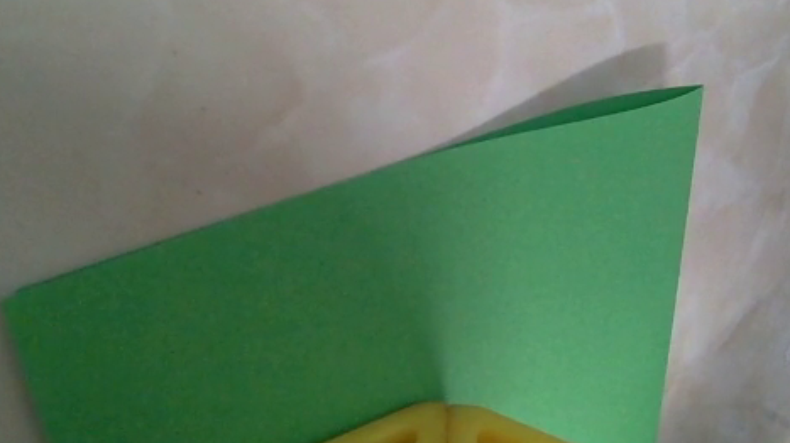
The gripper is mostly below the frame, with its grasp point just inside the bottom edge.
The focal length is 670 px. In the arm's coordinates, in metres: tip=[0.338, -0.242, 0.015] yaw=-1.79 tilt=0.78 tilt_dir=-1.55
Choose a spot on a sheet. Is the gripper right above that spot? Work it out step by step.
Sheet: at (420, 276)
Where the gripper would land: (438, 434)
Offset right in the image ≈ -0.005 m
Offset up in the image ≈ 0.026 m
Image right, in the arm's axes = (cos(yaw), sin(yaw)) = (cos(-1.79), sin(-1.79)) = (-0.217, -0.976)
Image up, in the arm's axes = (-sin(yaw), cos(yaw)) = (0.976, -0.217)
Move = offset right × image right + offset up × image up = -0.005 × (-0.217, -0.976) + 0.026 × (0.976, -0.217) = (0.026, -0.001) m
Target = tip + move = (0.338, -0.242) + (0.026, -0.001) = (0.364, -0.243) m
Distance to move = √(0.026² + (-0.001)²) = 0.026 m
Lined up (within 0.02 m)? 0.026 ≥ 0.02, so no
